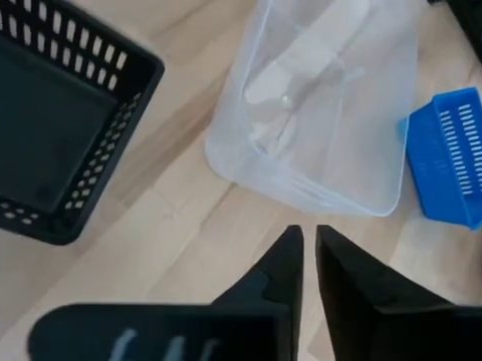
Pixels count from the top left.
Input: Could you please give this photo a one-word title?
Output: Containers
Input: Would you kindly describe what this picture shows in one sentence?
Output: A dark gripper is seen above a light wooden surface holding a black basket, a translucent plastic bin and a blue slotted basket.
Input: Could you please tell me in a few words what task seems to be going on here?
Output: Possibly handling or sorting containers
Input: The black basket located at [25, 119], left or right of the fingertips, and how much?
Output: 0.156 metres left
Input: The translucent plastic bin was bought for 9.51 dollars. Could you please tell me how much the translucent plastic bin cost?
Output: 9.51 dollars
